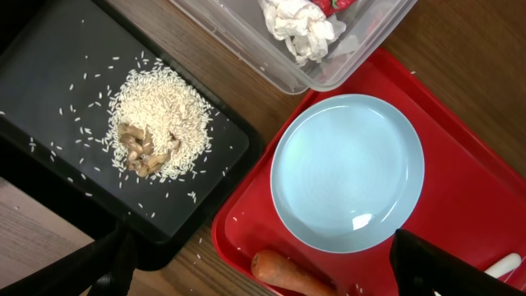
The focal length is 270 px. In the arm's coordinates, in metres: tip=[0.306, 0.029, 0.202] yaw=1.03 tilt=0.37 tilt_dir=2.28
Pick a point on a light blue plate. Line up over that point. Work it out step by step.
Light blue plate: at (348, 172)
Where the gripper would land: (239, 158)
Offset right in the picture ~ 0.131 m
Offset up in the picture ~ -0.017 m
Picture right, in the arm's axes = (cos(yaw), sin(yaw)) = (cos(1.03), sin(1.03)) = (0.515, 0.857)
Picture up, in the arm's axes = (-sin(yaw), cos(yaw)) = (-0.857, 0.515)
Move = offset right * picture right + offset up * picture up = 0.131 * (0.515, 0.857) + (-0.017) * (-0.857, 0.515) = (0.082, 0.104) m
Target = tip + move = (0.306, 0.029) + (0.082, 0.104) = (0.388, 0.133) m
Distance to move = sqrt(0.082**2 + 0.104**2) = 0.132 m
Lined up to begin with (within 0.02 m)? 0.132 >= 0.02, so no
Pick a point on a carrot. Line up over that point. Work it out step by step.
Carrot: at (274, 270)
Where the gripper would land: (239, 158)
Offset right in the picture ~ 0.038 m
Offset up in the picture ~ -0.121 m
Picture right, in the arm's axes = (cos(yaw), sin(yaw)) = (cos(1.03), sin(1.03)) = (0.515, 0.857)
Picture up, in the arm's axes = (-sin(yaw), cos(yaw)) = (-0.857, 0.515)
Move = offset right * picture right + offset up * picture up = 0.038 * (0.515, 0.857) + (-0.121) * (-0.857, 0.515) = (0.123, -0.030) m
Target = tip + move = (0.306, 0.029) + (0.123, -0.030) = (0.429, -0.001) m
Distance to move = sqrt(0.123**2 + (-0.030)**2) = 0.127 m
Lined up to begin with (within 0.02 m)? 0.127 >= 0.02, so no
